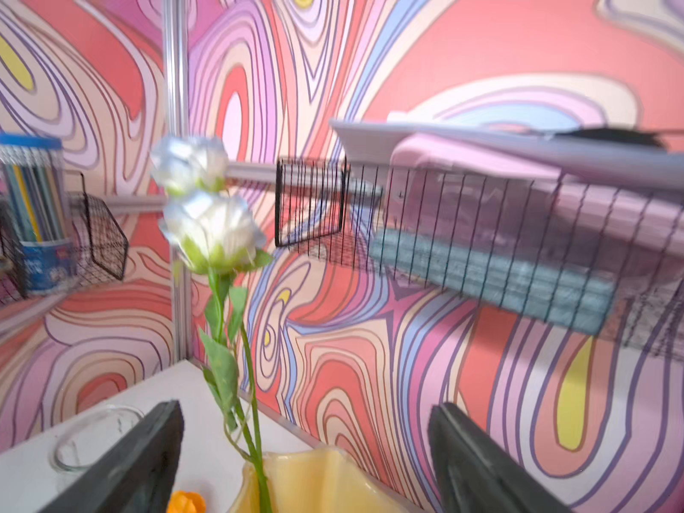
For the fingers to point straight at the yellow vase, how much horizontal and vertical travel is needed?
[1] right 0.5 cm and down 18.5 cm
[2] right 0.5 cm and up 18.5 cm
1

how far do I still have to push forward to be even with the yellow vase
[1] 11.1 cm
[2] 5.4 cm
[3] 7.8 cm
3

